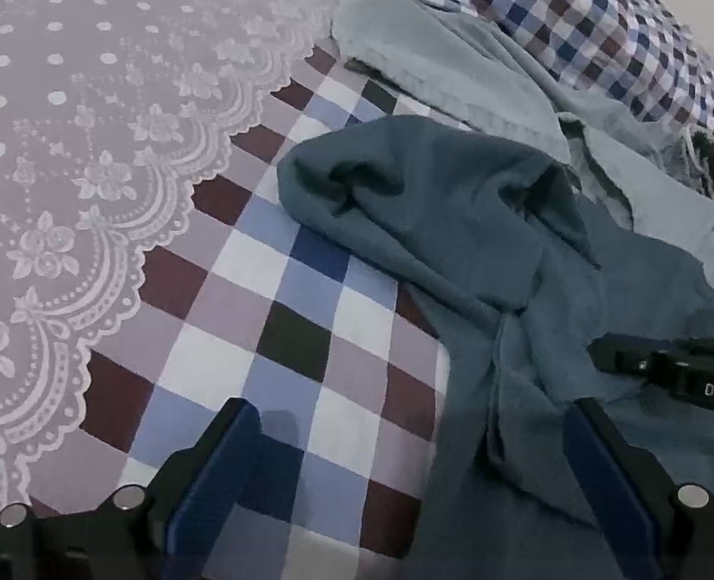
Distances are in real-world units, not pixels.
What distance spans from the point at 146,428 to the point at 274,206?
0.342ft

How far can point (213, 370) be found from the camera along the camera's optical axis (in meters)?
0.132

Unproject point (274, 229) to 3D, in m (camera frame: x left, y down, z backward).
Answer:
(0.033, -0.024, -0.177)

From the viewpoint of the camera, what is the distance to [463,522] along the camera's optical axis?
0.139 m

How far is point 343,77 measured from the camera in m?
0.263

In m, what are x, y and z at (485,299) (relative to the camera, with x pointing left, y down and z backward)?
(-0.059, 0.005, -0.203)

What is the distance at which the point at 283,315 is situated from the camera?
15.5 cm

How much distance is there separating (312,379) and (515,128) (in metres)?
0.277

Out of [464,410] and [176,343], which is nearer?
[176,343]

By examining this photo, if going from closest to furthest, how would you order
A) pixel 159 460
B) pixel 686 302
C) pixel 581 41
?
pixel 159 460
pixel 686 302
pixel 581 41

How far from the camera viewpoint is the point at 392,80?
0.284m

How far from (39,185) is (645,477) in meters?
0.195

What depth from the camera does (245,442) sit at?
9.7cm

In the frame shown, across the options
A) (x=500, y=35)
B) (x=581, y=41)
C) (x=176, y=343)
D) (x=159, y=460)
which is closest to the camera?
(x=159, y=460)

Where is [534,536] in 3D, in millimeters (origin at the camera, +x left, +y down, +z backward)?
(-68, 99, -150)

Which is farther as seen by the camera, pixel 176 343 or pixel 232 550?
pixel 176 343

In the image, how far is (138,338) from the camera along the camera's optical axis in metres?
0.125

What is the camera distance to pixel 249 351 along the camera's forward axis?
14.2cm

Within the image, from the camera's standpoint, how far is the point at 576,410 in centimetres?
9.6

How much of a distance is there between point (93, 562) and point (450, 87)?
34.4 centimetres

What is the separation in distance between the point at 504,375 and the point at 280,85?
0.619ft

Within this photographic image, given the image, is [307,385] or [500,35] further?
[500,35]

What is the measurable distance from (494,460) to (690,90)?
694 millimetres
